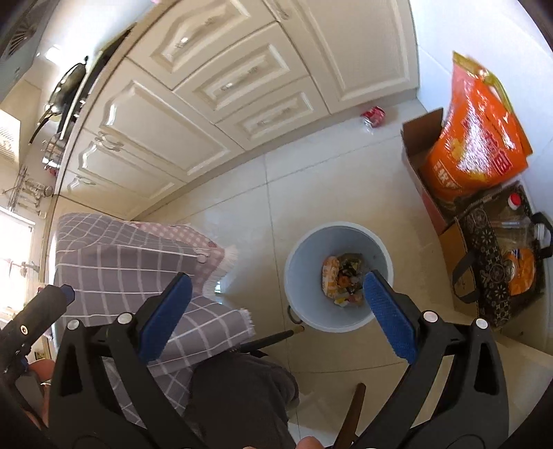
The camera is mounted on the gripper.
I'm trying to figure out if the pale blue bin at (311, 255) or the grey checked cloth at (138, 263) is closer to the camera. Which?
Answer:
Pretty sure it's the grey checked cloth.
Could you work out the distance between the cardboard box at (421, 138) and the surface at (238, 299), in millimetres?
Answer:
Close to 925 millimetres.
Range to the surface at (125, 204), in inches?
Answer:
It's 46.8 inches away.
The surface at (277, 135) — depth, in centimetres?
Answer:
87.1 centimetres, roughly.
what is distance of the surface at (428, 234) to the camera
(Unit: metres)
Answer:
Somewhere near 0.568 metres.
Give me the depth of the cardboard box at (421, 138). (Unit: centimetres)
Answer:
Close to 55.3 centimetres.
